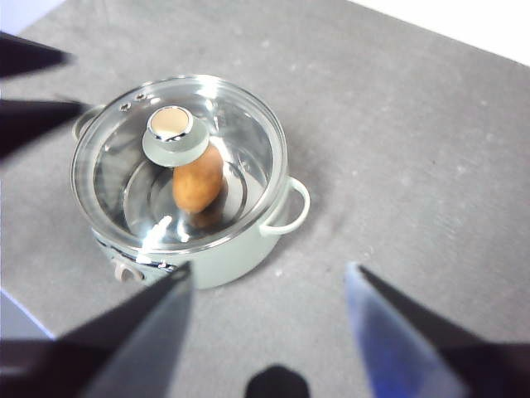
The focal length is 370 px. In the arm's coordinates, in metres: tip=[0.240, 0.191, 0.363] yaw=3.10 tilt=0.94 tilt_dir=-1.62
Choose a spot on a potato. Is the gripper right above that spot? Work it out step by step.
Potato: at (197, 184)
Spot straight below the gripper: (262, 386)
Error right in the image ≈ -0.082 m
Error up in the image ≈ 0.201 m
Image right, in the arm's axes = (cos(yaw), sin(yaw)) = (cos(3.10), sin(3.10)) = (-0.999, 0.042)
Image up, in the arm's axes = (-sin(yaw), cos(yaw)) = (-0.042, -0.999)
Move = error right × image right + error up × image up = -0.082 × (-0.999, 0.042) + 0.201 × (-0.042, -0.999) = (0.073, -0.204) m
New position = tip + move = (0.240, 0.191) + (0.073, -0.204) = (0.313, -0.013) m
Length of the move = √(0.073² + (-0.204)²) = 0.217 m
Lined up (within 0.02 m)? 0.217 ≥ 0.02, so no
